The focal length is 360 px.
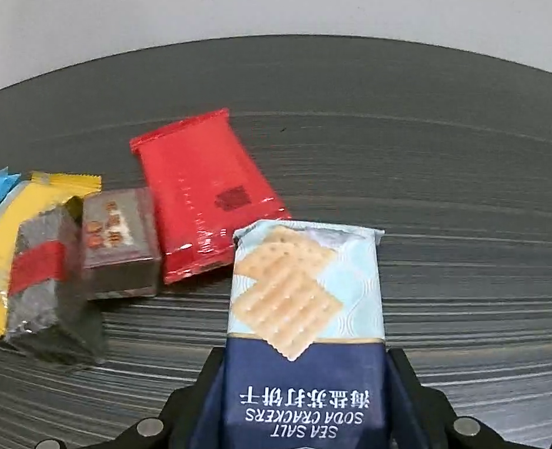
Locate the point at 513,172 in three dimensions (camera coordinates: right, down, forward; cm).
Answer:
(13.9, -3.5, 18.0)

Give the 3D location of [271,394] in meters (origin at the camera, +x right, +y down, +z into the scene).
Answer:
(-0.002, 0.049, 0.098)

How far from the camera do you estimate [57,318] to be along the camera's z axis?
0.10 m

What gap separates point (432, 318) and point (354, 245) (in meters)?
0.04

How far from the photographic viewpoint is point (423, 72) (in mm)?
260

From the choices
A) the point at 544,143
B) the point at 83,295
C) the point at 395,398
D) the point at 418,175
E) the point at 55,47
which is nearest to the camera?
the point at 395,398

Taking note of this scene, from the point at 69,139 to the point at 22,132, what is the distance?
0.268 feet

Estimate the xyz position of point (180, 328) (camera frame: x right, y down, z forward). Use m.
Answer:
(-0.038, 0.040, 0.134)

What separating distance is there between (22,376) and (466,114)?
0.30 m

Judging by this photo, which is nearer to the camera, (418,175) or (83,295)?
(83,295)

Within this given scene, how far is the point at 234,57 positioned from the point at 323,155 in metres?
0.15

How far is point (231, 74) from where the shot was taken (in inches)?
10.51

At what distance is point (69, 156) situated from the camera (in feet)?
0.72

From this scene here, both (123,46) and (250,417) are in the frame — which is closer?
(250,417)

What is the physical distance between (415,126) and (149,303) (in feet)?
0.59

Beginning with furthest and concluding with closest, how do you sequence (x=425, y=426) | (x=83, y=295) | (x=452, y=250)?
(x=452, y=250)
(x=83, y=295)
(x=425, y=426)

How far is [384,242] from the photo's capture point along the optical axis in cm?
15.4

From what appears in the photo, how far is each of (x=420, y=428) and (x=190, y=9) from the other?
14.88 inches

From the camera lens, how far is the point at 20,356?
0.13 metres

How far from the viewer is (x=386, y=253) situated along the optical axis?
0.492ft

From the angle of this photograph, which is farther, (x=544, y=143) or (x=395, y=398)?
(x=544, y=143)

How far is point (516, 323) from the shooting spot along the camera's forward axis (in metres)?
0.12

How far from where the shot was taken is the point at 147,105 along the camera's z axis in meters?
0.25
